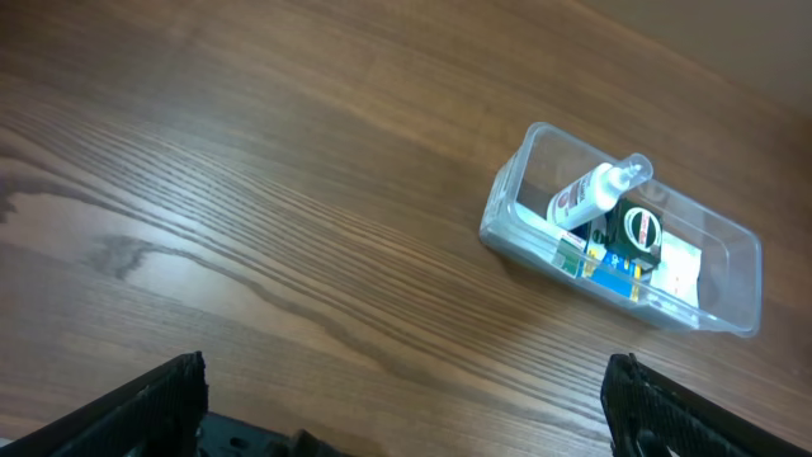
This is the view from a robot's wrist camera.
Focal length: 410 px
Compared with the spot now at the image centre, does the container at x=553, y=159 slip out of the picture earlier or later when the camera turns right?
Later
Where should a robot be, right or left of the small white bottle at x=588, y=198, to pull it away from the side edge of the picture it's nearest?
Left
